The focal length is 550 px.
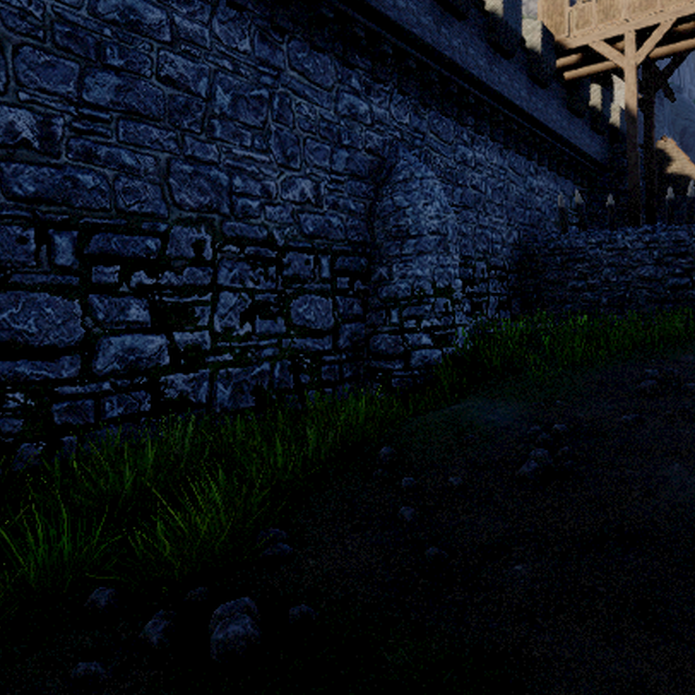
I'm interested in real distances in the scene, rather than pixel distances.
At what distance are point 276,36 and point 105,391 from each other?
6.99 meters

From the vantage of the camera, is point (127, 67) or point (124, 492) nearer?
point (124, 492)

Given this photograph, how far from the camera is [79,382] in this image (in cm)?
776

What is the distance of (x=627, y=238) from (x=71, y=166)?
1541 cm

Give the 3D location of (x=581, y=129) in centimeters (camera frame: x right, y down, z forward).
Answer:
(992, -929, 2173)

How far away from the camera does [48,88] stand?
714 cm

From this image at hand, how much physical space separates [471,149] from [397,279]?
629 centimetres

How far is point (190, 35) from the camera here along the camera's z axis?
857cm

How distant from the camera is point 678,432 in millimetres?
6875

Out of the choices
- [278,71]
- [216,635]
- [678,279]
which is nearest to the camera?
[216,635]

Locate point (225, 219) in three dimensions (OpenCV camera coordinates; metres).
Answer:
(-2.06, -2.21, 9.31)

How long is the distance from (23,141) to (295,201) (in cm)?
466

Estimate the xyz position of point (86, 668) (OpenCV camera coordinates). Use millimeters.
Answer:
(-1672, 2046, 3928)

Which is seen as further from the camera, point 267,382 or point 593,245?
point 593,245

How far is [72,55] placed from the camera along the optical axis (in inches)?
288

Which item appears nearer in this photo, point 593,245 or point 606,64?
point 593,245

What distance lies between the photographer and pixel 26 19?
22.6 feet

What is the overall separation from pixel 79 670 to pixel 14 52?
690 cm

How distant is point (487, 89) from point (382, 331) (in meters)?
8.66

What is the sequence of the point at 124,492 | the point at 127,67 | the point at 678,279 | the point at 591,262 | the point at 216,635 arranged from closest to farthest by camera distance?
1. the point at 216,635
2. the point at 124,492
3. the point at 127,67
4. the point at 678,279
5. the point at 591,262

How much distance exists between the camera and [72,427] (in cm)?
774

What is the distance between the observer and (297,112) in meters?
10.4

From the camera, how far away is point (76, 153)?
7.46m
